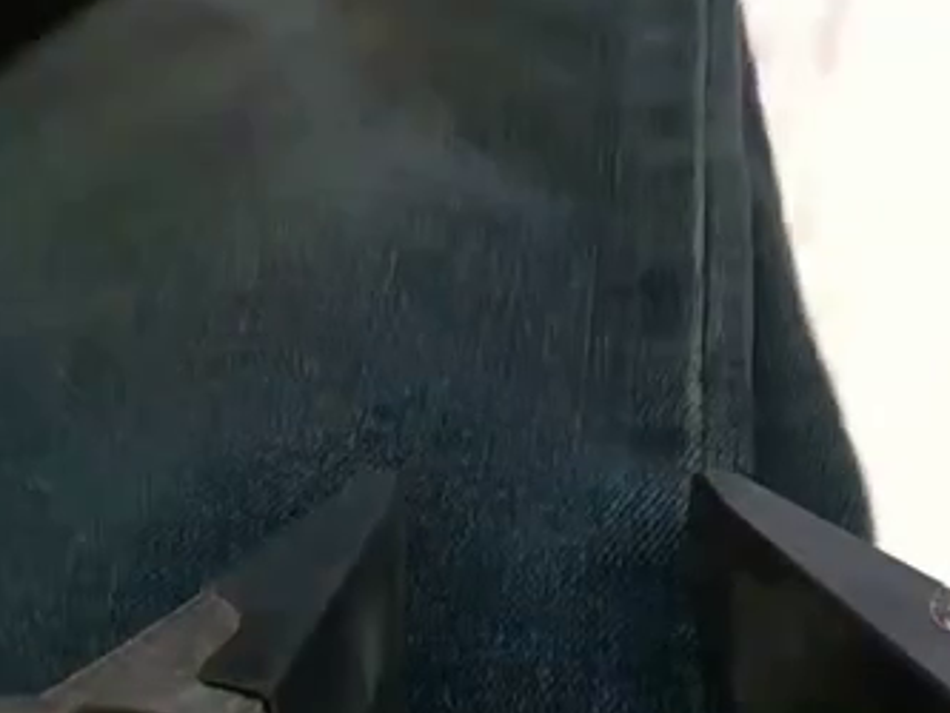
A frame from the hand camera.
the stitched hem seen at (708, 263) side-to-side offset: 1.2 inches right
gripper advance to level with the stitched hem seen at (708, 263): 1.8 inches
